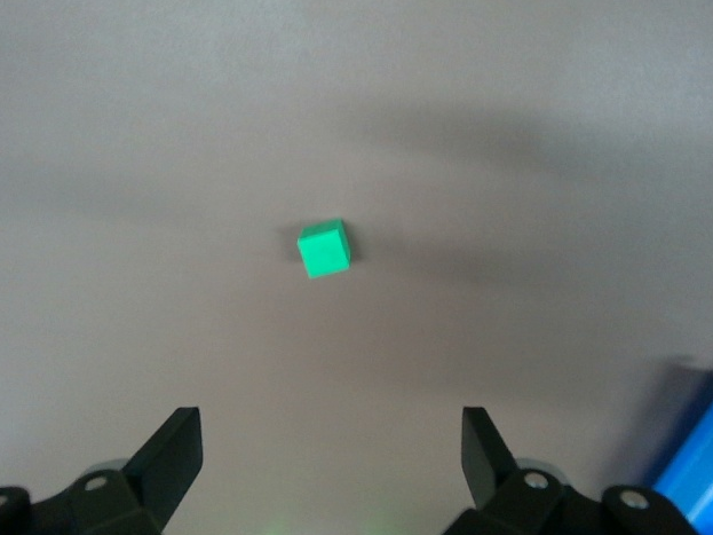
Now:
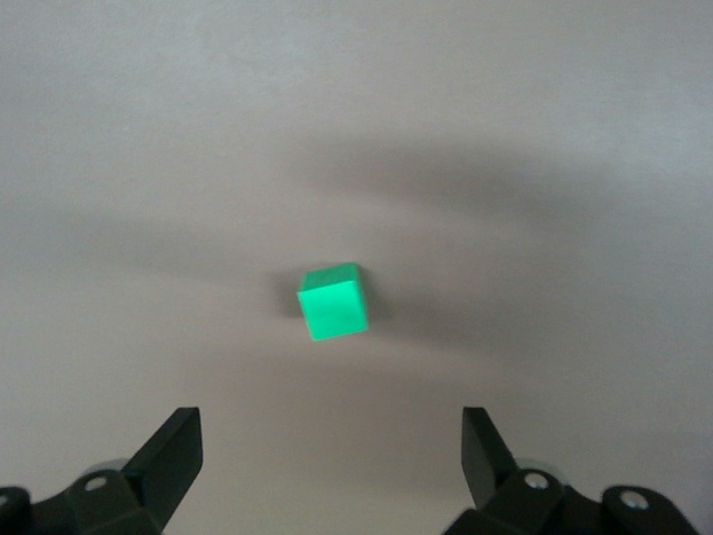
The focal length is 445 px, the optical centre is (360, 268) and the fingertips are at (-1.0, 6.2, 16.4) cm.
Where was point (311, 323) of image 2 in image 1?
[308, 264]
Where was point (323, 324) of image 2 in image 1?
[317, 265]
